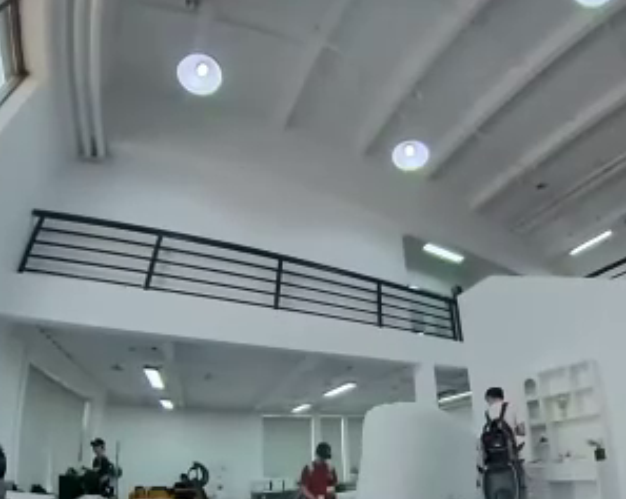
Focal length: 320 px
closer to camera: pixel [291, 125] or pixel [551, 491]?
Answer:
Pixel [551, 491].
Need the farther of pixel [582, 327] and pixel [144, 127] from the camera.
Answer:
Pixel [144, 127].
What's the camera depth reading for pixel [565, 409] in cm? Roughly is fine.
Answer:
About 230 cm.
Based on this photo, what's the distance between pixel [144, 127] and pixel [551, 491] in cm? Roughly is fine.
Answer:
About 669 cm.
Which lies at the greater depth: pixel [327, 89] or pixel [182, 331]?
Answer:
Pixel [327, 89].
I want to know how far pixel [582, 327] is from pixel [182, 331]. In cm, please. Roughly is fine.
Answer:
About 420 cm.
